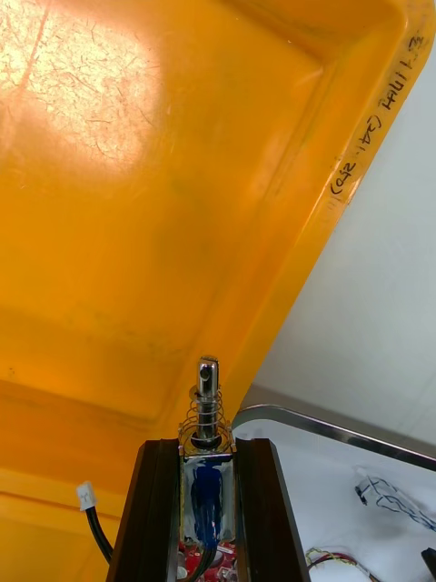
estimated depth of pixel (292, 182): 8 inches.
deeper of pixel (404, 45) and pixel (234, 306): Pixel (234, 306).
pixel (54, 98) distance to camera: 8 inches.
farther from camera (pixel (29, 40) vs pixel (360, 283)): Pixel (360, 283).
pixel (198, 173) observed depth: 9 inches.
